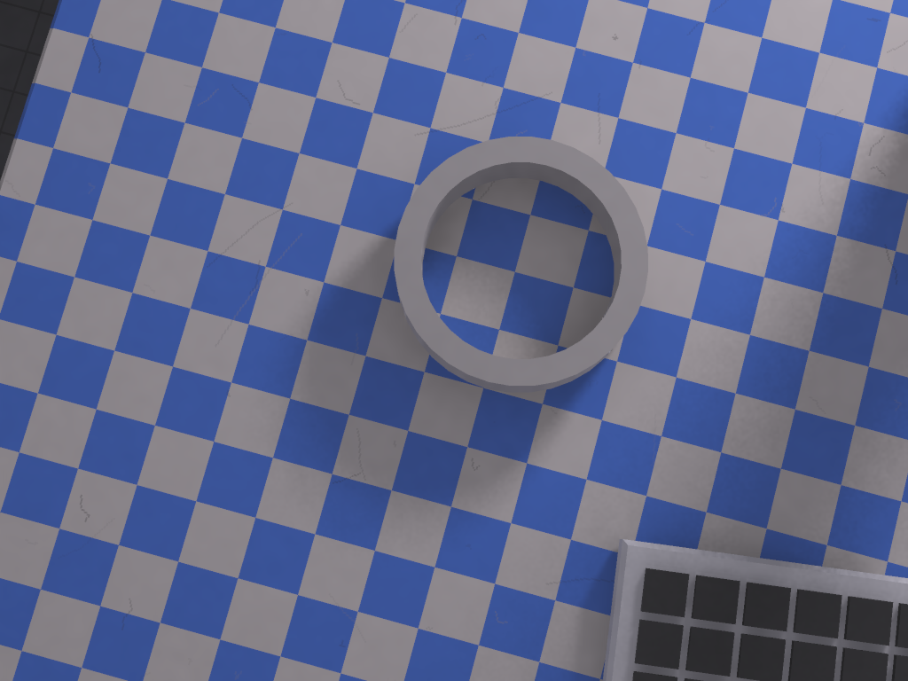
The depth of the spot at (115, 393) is 551mm.
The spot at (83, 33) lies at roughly 571mm from the camera.
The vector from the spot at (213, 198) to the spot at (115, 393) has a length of 86mm.
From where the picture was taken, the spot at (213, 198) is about 562mm away.
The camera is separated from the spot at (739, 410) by 550mm.
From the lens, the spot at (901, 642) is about 521mm away.
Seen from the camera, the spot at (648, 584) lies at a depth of 524mm.
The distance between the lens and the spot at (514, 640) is 538mm.
